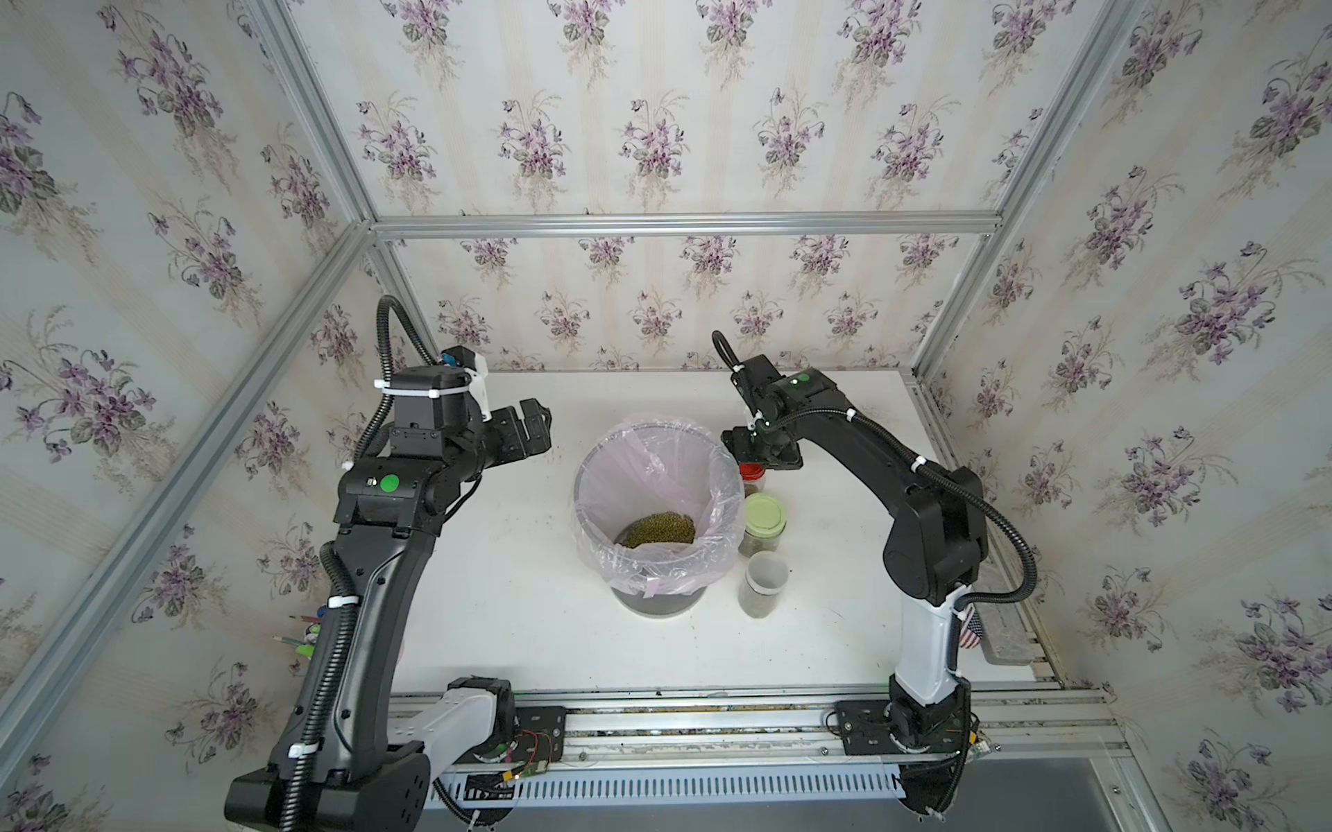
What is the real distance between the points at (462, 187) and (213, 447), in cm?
58.8
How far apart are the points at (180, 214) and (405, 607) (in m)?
0.57
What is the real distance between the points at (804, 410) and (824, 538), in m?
0.42
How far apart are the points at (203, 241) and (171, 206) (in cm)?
5.0
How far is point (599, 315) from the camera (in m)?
1.16
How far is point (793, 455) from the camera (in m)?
0.82
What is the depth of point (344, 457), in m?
0.91
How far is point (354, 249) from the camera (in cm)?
87.8
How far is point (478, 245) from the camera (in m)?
1.02
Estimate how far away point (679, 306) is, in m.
1.15
